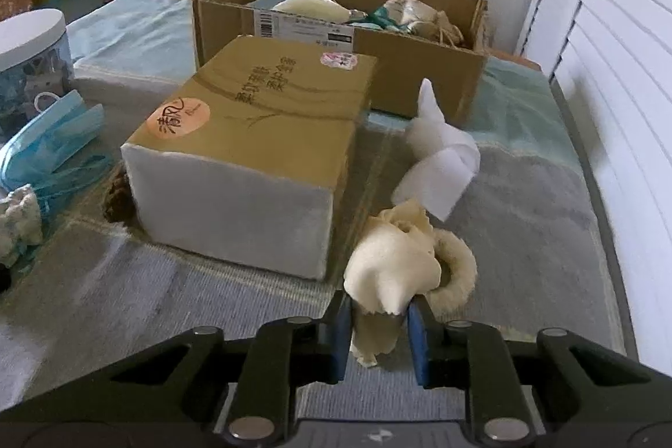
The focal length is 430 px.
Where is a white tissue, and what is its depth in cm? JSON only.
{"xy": [445, 170], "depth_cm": 21.6}
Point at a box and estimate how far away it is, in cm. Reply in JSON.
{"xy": [236, 168], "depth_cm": 16.0}
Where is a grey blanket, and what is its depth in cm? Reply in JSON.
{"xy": [100, 293], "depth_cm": 16.7}
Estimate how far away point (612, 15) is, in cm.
33.9
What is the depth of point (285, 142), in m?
0.174
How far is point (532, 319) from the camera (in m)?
0.199
